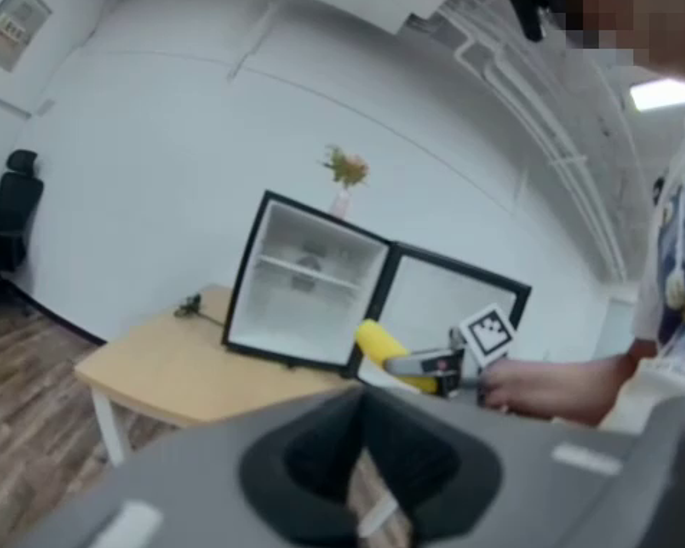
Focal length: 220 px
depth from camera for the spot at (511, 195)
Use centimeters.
The depth of the spot at (511, 195) is 170.5 cm.
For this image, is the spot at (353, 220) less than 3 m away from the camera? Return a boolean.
True
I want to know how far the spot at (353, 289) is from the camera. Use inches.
From where the picture was taken, the spot at (353, 289) is about 30.3 in away.
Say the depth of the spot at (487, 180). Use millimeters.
The spot at (487, 180) appears at a camera distance of 1606 mm.
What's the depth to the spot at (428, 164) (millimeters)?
From where the picture was taken, the spot at (428, 164) is about 1446 mm away.
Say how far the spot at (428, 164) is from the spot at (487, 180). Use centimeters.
The distance from the spot at (428, 164) to the spot at (487, 180) is 66.5 cm.
